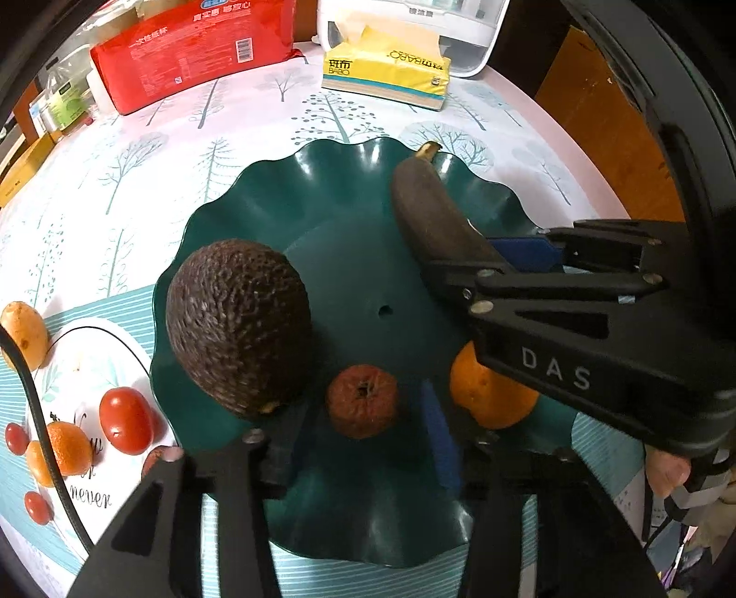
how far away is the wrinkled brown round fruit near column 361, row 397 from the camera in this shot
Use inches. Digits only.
4.1
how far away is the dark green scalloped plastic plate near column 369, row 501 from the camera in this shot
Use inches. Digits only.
4.2
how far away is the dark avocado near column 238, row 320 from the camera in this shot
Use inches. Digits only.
3.3
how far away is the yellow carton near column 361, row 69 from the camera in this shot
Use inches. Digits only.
8.4
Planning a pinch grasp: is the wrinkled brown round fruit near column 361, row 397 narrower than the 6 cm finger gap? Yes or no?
Yes.
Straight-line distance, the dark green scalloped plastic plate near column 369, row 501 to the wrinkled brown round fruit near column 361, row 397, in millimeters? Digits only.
52
